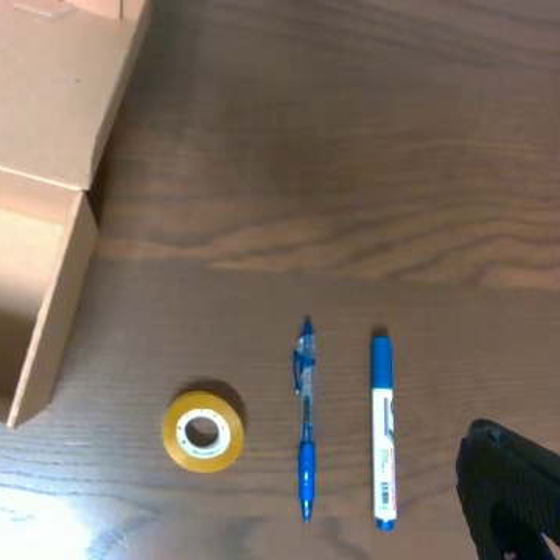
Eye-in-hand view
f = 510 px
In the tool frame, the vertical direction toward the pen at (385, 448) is down.
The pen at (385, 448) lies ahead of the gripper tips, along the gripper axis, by 21.3cm.
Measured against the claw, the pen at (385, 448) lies right.
